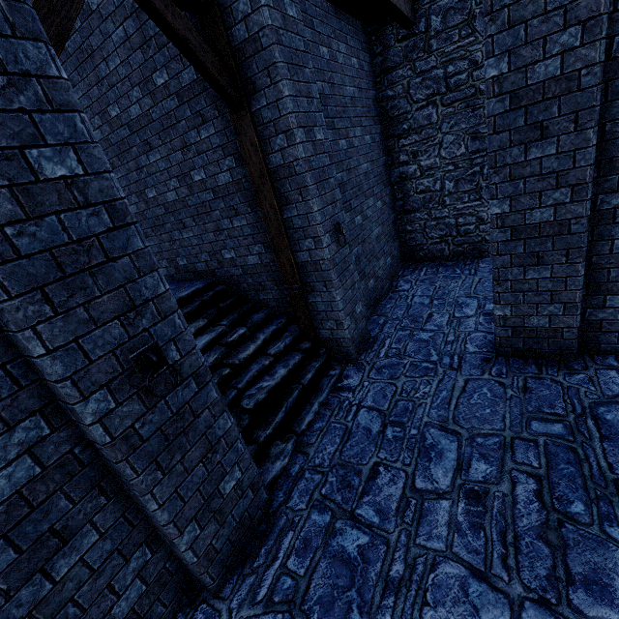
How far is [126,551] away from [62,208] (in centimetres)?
270

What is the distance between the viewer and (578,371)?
4.21 metres

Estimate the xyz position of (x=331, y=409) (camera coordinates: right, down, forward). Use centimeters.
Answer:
(34, 157, 484)

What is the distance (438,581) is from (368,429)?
5.89ft

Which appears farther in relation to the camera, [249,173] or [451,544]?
[249,173]

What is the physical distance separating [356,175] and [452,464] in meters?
5.60

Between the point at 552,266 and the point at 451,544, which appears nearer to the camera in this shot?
the point at 451,544

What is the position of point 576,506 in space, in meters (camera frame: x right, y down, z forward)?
(2.47, 1.82, 2.86)

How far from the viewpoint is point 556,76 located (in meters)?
3.18

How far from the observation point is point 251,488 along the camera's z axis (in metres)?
3.37

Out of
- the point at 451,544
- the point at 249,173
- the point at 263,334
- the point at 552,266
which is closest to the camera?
the point at 451,544

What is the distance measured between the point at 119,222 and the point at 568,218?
4.70m

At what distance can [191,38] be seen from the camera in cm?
361

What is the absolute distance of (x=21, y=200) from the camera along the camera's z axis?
1797mm

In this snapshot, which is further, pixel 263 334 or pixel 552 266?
pixel 263 334

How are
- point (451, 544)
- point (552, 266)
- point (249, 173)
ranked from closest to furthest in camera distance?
point (451, 544) → point (552, 266) → point (249, 173)

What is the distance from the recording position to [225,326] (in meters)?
5.79

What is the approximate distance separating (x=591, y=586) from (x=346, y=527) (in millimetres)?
1975

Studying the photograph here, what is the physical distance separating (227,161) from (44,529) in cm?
503

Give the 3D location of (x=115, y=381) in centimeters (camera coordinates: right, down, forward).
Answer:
(-139, 52, 221)

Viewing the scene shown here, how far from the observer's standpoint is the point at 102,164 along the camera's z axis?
2.16m

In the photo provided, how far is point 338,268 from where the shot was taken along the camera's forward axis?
5.18 meters

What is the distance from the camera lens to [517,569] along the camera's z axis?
2576 mm
